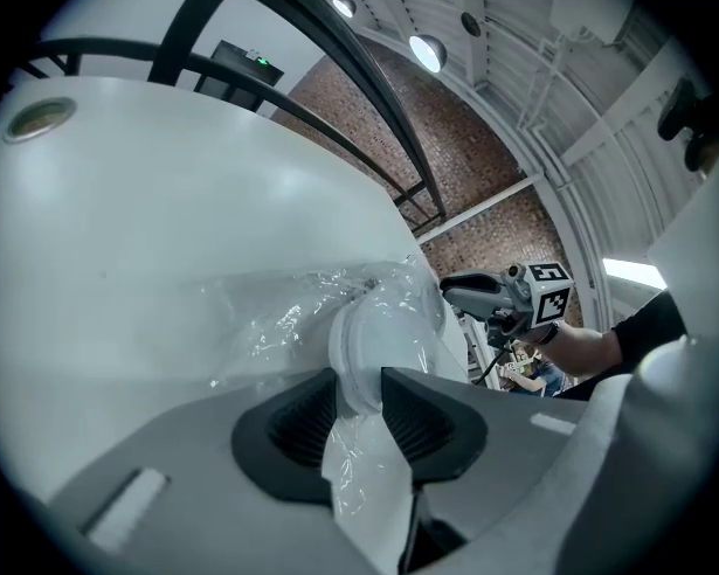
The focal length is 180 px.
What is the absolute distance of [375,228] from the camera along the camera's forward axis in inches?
12.20

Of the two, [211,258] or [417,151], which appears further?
[417,151]

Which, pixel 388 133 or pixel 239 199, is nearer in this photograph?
pixel 239 199

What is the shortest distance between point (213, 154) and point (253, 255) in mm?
104

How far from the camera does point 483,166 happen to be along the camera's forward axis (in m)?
2.10

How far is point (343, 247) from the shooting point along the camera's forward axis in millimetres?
199

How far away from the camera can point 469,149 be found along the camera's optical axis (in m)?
2.11

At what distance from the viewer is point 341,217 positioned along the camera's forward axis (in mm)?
226

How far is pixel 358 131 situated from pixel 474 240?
3.09 meters

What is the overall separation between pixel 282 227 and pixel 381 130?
3.95 metres

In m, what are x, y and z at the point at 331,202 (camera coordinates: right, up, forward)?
(-0.038, 0.114, 0.222)

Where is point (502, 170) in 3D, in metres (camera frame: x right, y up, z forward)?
(2.200, 1.800, 1.969)

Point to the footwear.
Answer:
[377, 339]

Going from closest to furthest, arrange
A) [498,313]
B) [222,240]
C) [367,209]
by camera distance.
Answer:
[222,240], [498,313], [367,209]

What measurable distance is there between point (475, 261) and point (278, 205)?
307.7cm

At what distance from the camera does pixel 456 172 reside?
2317 mm

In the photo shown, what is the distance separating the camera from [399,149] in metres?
2.67

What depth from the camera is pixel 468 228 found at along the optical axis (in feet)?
8.06
